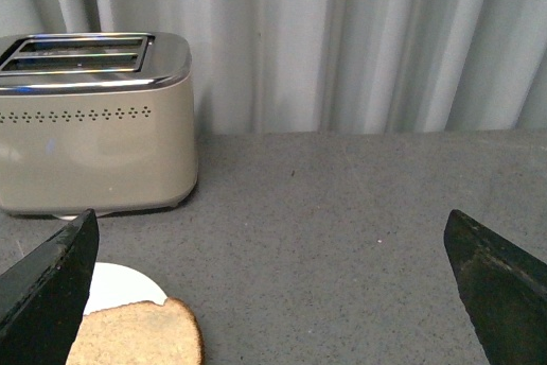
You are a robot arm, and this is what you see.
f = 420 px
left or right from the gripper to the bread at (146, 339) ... left
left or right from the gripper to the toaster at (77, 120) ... left
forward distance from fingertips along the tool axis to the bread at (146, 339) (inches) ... 5.5
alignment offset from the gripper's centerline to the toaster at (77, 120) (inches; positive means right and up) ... [-6.5, -5.6]
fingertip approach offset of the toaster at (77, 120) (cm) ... 30.1
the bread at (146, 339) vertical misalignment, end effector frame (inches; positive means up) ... -10.3
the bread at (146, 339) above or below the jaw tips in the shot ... below
